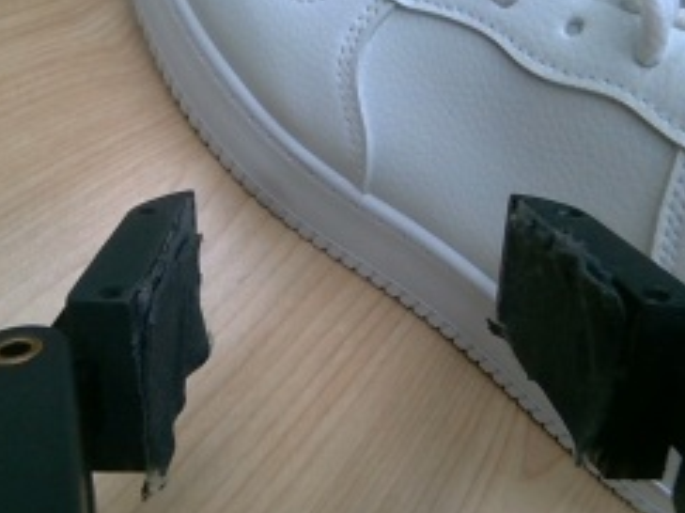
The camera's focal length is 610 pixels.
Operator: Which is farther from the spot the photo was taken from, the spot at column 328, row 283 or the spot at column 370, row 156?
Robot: spot at column 328, row 283
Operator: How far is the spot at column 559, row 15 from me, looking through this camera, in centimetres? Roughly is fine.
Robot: 13
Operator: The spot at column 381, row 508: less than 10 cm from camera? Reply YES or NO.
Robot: NO
